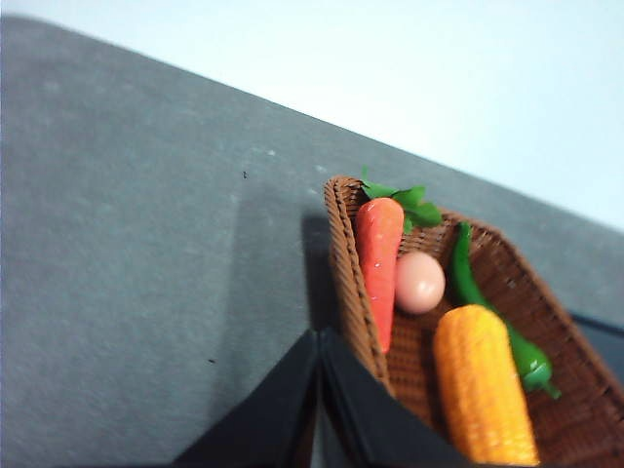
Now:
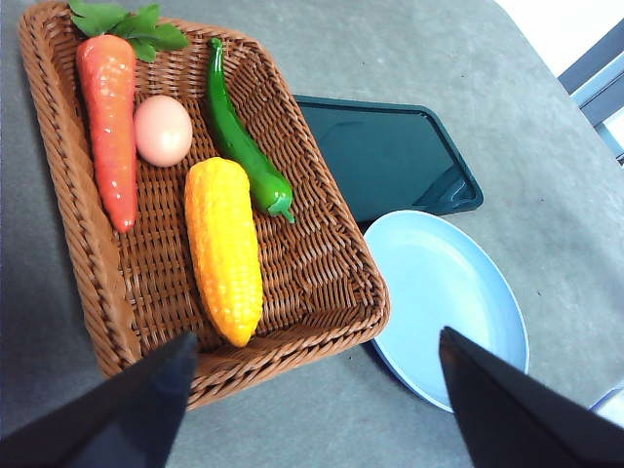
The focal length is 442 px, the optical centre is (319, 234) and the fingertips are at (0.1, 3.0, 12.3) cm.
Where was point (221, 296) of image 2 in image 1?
[491, 447]
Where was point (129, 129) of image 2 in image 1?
[393, 270]
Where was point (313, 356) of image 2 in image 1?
out of view
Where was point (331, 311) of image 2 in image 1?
out of view
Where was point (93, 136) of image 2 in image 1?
[365, 268]
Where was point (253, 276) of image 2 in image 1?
[526, 433]
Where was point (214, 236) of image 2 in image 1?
[479, 376]
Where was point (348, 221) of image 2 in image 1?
out of view
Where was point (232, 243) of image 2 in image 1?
[502, 387]
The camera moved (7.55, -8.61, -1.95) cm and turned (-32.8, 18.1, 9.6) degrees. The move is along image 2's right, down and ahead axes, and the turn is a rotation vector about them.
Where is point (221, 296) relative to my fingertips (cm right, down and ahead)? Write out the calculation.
In image 1: (491, 447)
Lens distortion: small
Corrected for the turn = (491, 447) rotated by (32.8, -18.1, -9.6) degrees = (342, 158)
Shift in y = 158 - 296 = -138 px
Pixels from centre = 158 - 234 = -76 px
Depth = (focal length * move down - pixels from centre * move ahead) / shift = (442 * (-8.61) - (-76) * (-1.95)) / (-138) = (-3805.62 - 148.2) / (-138) = -3953.82 / (-138) = 28.7 cm
Right of the camera = (x - centre x) * depth / focal length = (221 - 319) * 28.7 / 442 = -6.4 cm
Down from the camera = (y - centre y) * depth / focal length = (296 - 234) * 28.7 / 442 = 4.0 cm
From the fingertips = (right, down, depth) - fingertips = (-6.4, 4.0, 28.7) - (0.1, 3.0, 12.3) = (-6.5, 1.0, 16.4) cm
Between the fingers? no
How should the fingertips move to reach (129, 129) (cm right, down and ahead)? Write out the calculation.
In image 1: (393, 270)
Lens distortion: small
Corrected for the turn = (393, 270) rotated by (32.8, -18.1, -9.6) degrees = (231, -6)
Shift in y = -6 - 129 = -135 px
Pixels from centre = -6 - 234 = -240 px
Depth = (focal length * move down - pixels from centre * move ahead) / shift = (442 * (-8.61) - (-240) * (-1.95)) / (-135) = (-3805.62 - 468) / (-135) = -4273.62 / (-135) = 31.7 cm
Right of the camera = (x - centre x) * depth / focal length = (129 - 319) * 31.7 / 442 = -13.6 cm
Down from the camera = (y - centre y) * depth / focal length = (129 - 234) * 31.7 / 442 = -7.5 cm
From the fingertips = (right, down, depth) - fingertips = (-13.6, -7.5, 31.7) - (0.1, 3.0, 12.3) = (-13.7, -10.5, 19.4) cm
Between the fingers? no
